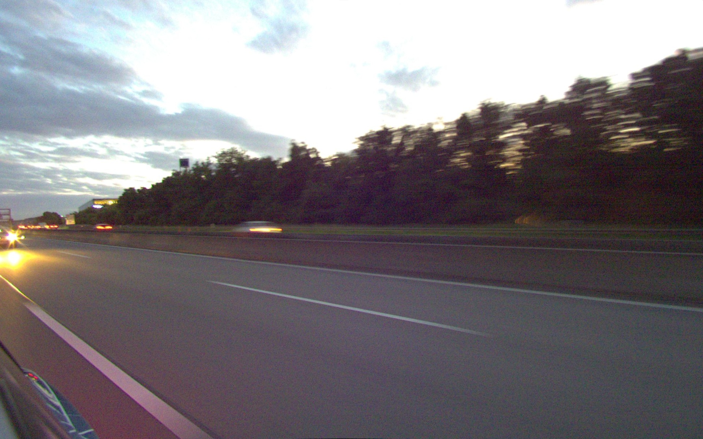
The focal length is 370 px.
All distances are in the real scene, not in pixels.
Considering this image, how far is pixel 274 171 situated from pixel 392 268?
55.3 metres

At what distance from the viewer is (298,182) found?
58.4m

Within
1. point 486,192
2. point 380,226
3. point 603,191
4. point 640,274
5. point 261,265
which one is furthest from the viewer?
point 380,226

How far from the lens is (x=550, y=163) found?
32076 mm

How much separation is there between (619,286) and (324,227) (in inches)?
1379

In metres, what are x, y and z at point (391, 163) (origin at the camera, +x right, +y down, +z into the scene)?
(5.66, -6.63, 45.23)

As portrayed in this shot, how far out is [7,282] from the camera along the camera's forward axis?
970 centimetres

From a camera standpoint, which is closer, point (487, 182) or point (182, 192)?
point (487, 182)

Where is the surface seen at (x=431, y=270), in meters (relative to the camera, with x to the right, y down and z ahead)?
(2.27, 1.35, 9.73)

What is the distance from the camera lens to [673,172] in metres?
26.5

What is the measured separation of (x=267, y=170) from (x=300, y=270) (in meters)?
54.0

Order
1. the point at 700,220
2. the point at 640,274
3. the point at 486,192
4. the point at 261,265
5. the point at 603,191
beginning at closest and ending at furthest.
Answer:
the point at 640,274 < the point at 261,265 < the point at 700,220 < the point at 603,191 < the point at 486,192

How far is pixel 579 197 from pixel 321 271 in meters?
26.9

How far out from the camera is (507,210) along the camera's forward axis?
107 feet

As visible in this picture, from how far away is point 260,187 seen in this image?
60.5 metres

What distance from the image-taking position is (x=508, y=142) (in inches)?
1421

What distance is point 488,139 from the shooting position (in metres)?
36.3

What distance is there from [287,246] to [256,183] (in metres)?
49.0

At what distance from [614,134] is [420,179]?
17593mm

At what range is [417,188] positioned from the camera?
38.9 m

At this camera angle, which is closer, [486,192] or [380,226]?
[486,192]

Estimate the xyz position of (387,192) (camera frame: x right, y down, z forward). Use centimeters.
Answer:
(513, -316, 4549)

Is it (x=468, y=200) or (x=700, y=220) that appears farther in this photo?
(x=468, y=200)
